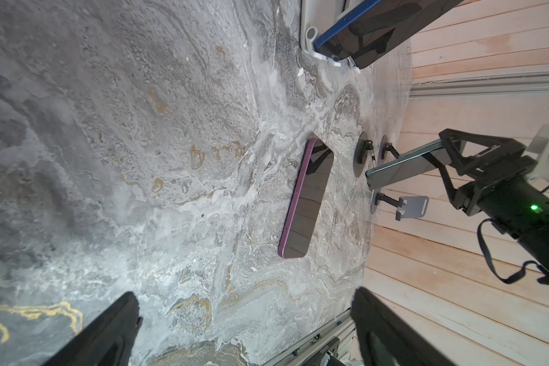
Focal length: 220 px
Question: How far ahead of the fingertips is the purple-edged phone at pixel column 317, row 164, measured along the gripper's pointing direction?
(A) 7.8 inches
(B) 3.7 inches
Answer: A

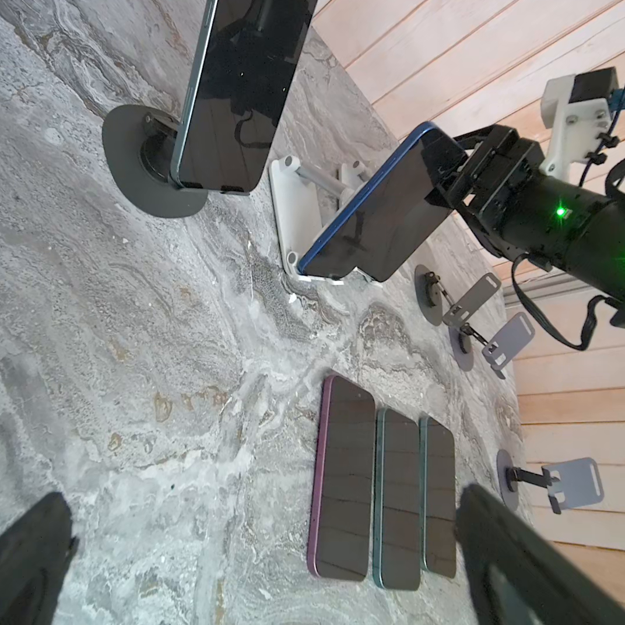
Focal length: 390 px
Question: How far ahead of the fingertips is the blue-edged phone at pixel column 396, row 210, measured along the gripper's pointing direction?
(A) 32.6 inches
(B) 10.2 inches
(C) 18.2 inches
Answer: B

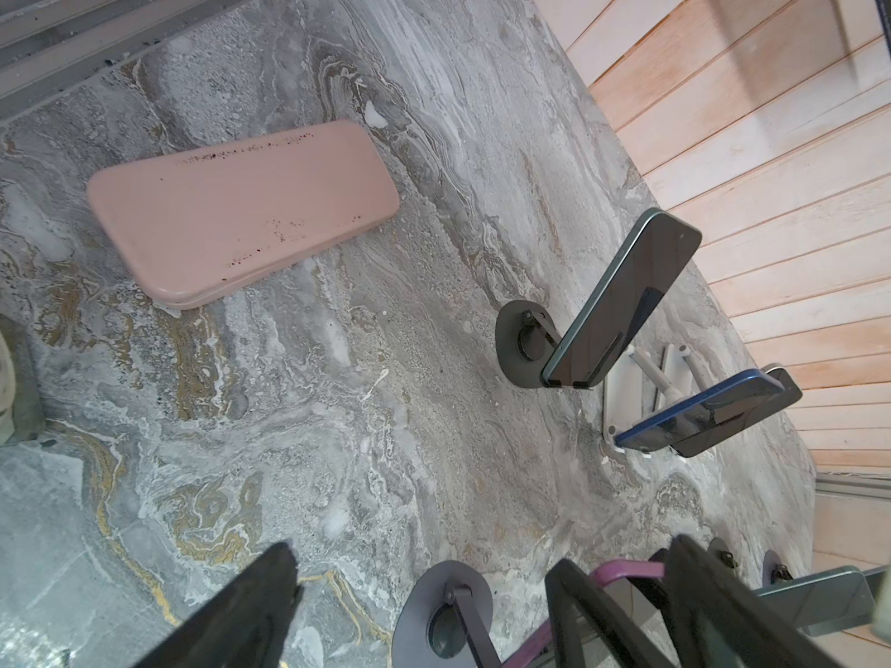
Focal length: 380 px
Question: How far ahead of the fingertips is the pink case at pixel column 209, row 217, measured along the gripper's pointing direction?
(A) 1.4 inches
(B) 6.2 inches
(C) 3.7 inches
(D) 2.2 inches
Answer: B

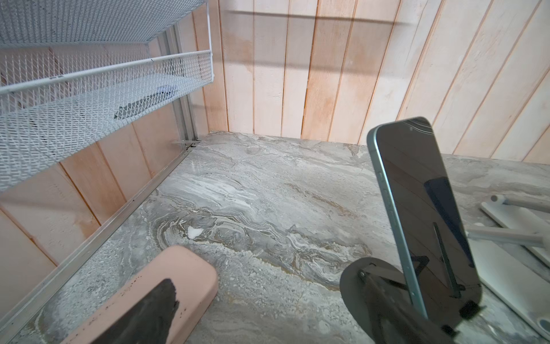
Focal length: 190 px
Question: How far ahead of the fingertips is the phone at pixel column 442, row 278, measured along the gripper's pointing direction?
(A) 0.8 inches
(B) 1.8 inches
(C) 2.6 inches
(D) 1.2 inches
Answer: D

